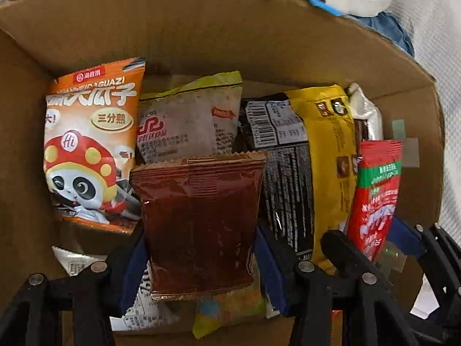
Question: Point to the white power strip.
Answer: Not in frame.

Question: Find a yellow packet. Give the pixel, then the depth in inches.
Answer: x=330, y=142, 6.2 inches

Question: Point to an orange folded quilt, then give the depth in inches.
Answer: Orange folded quilt not visible.

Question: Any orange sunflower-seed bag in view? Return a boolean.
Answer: True

